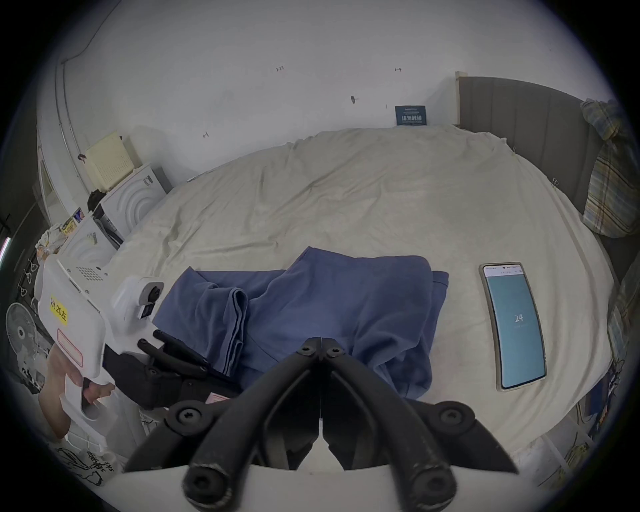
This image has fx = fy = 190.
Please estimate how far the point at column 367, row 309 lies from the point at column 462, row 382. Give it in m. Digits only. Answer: 0.134
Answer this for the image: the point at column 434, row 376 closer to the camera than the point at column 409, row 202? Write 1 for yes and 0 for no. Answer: 1
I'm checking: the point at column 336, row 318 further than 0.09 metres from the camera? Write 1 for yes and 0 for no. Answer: 1
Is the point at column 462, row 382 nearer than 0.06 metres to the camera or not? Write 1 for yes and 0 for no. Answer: 0
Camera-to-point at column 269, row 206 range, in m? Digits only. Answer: 0.419
